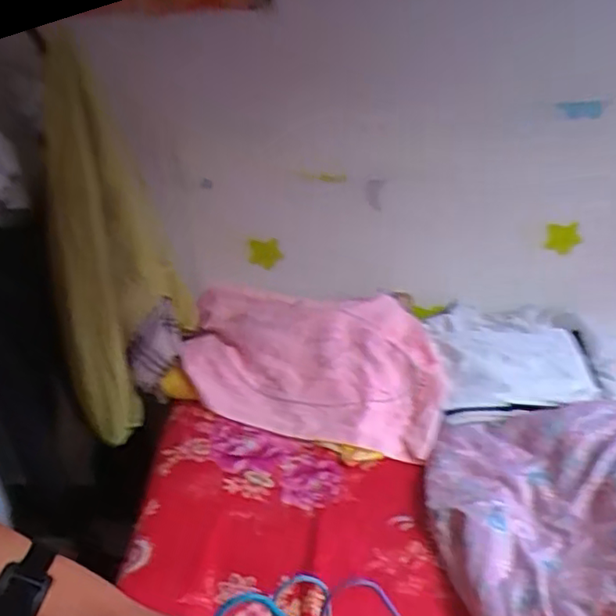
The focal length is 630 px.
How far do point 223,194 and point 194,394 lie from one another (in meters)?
0.613

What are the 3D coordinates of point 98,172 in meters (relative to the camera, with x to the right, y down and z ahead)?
(-0.377, -0.245, 1.130)

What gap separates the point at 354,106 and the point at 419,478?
70.1cm

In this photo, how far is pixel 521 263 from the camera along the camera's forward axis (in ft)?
5.021

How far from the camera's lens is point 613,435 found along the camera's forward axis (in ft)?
3.649

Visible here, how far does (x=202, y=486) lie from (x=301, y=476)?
185 mm

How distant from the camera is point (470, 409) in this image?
49.48 inches

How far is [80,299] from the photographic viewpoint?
122.6 centimetres

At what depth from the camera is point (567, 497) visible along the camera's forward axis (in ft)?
3.460

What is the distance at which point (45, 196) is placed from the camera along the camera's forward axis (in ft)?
3.846

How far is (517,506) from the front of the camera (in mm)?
1049

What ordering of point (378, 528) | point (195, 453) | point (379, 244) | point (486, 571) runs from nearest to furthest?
point (486, 571) < point (378, 528) < point (195, 453) < point (379, 244)

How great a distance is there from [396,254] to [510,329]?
0.379 meters

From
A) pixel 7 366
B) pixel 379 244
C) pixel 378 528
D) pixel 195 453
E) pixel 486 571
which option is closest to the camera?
pixel 486 571

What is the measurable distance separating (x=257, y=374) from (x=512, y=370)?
0.535 m

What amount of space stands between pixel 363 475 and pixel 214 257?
589mm

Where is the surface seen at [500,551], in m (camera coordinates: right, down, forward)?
(0.298, 0.376, 0.968)

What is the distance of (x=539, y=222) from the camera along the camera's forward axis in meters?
1.459

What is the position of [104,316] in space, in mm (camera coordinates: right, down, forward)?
(-400, 18, 1232)

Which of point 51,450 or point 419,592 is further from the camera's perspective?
point 51,450

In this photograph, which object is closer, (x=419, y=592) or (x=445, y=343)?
(x=419, y=592)

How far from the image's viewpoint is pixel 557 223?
4.692ft

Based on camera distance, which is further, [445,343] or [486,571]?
[445,343]
